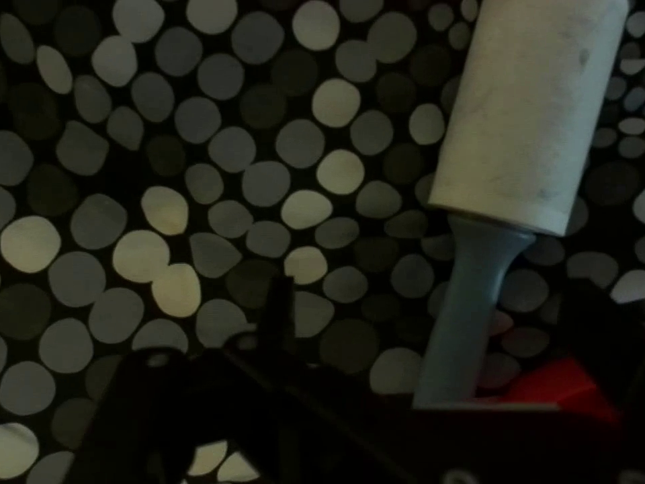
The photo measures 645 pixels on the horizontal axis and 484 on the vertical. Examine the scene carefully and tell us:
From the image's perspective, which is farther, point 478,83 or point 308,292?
point 308,292

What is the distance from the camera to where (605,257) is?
23.5cm

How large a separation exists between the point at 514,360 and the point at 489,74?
0.453 ft

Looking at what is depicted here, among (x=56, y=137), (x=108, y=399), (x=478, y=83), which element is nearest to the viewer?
(x=108, y=399)

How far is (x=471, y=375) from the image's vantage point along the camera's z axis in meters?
0.236

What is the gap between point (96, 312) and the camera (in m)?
0.263

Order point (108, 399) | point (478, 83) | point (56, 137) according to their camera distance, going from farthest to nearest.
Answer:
point (56, 137) > point (478, 83) > point (108, 399)

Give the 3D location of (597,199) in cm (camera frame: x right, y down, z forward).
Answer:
(13.3, -2.0, 23.5)

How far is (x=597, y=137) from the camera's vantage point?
0.763 feet

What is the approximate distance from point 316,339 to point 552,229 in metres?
0.128

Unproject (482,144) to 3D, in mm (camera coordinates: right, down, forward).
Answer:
(68, -41, 207)

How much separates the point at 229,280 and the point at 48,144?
113 mm

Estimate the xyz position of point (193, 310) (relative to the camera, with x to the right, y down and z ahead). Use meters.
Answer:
(-0.068, 0.036, 0.262)

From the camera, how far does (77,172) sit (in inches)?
9.99

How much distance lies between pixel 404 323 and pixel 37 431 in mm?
206

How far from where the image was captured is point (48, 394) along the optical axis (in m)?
0.269

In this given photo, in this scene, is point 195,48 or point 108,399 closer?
point 108,399

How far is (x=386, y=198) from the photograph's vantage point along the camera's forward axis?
24.5 cm

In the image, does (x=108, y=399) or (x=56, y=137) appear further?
(x=56, y=137)

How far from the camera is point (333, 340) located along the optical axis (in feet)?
0.855

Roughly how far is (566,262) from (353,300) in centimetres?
10.6

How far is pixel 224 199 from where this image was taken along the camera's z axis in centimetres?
24.8

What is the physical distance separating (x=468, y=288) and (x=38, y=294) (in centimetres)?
22.0
